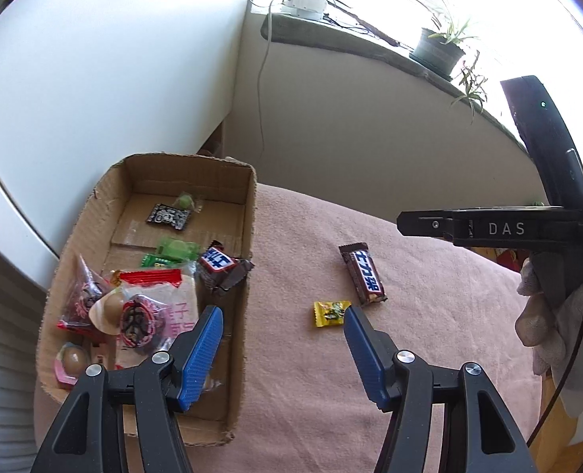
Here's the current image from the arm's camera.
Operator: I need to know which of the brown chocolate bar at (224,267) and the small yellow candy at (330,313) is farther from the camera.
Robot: The small yellow candy
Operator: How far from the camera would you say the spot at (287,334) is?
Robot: 22.0 cm
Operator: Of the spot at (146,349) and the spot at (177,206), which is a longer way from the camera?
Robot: The spot at (177,206)
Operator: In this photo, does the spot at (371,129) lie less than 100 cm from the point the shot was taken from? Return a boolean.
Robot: True
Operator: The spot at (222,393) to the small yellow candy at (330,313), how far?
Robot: 12.9 cm
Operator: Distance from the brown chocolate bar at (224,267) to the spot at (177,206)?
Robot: 12.6 cm
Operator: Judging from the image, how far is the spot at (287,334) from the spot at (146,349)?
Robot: 13.1 cm
